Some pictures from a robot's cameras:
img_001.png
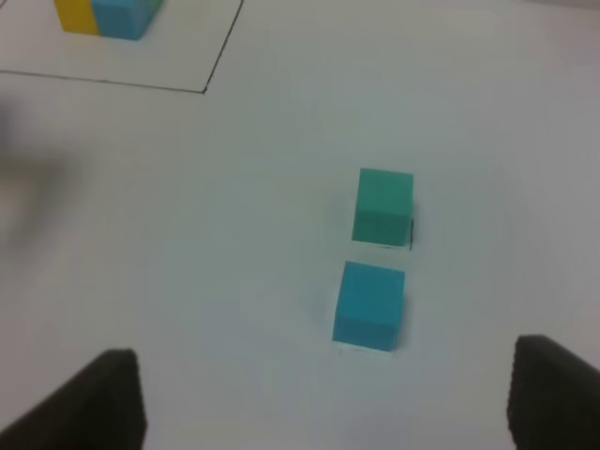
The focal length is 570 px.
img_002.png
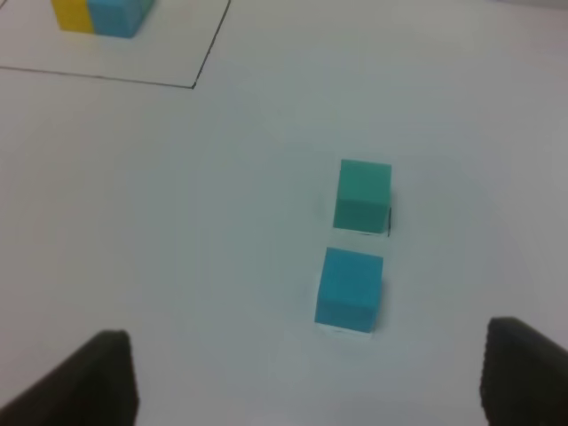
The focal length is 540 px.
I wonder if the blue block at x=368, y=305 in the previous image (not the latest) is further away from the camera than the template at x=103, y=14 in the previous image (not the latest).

no

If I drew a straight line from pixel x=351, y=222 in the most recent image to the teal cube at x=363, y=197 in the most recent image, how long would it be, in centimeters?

2.7 cm

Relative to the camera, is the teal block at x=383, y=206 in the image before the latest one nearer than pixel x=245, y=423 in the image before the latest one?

no

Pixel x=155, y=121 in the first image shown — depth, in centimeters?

51.0 cm

